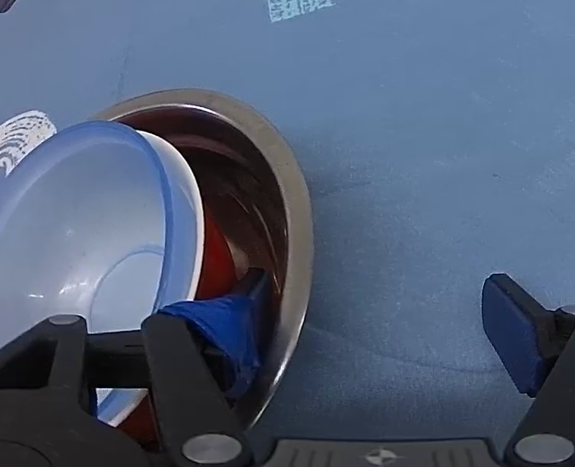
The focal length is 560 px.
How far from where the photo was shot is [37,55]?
369mm

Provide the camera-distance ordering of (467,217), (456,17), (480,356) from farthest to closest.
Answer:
(456,17) → (467,217) → (480,356)

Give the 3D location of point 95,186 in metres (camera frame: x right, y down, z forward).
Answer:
(-0.061, -0.013, 0.172)

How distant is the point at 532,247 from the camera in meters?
0.165

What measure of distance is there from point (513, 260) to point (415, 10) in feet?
0.426

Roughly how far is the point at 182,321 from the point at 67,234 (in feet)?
0.326

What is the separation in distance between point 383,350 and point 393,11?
155mm

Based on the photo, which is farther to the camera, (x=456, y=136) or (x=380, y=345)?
(x=456, y=136)

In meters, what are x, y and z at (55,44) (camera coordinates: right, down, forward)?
(-0.170, -0.126, 0.366)

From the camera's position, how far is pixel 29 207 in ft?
0.567

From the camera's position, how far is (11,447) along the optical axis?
60mm

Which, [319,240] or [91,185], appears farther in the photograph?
[319,240]

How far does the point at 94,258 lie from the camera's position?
18.2 centimetres

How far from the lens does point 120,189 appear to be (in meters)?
0.170

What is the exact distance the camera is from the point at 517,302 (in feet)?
0.354

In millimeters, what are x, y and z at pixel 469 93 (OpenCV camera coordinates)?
(68, -53, 202)

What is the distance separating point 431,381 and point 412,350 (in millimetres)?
12

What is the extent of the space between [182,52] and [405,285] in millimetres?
185

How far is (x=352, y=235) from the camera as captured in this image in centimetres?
19.5

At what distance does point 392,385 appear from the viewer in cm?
16.5

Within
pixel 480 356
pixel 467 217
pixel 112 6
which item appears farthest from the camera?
pixel 112 6

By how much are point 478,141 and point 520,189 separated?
2.5 cm

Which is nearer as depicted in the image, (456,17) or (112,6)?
(456,17)
